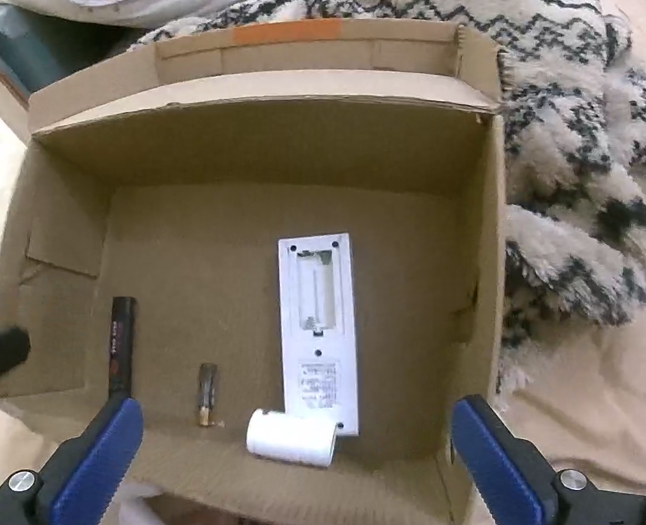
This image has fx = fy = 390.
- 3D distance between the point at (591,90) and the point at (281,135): 26cm
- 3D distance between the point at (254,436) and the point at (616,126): 37cm
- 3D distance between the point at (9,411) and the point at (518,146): 37cm
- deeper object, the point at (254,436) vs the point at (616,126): The point at (616,126)
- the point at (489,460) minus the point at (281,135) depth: -12cm
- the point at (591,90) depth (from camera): 24cm
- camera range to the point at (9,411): 17cm
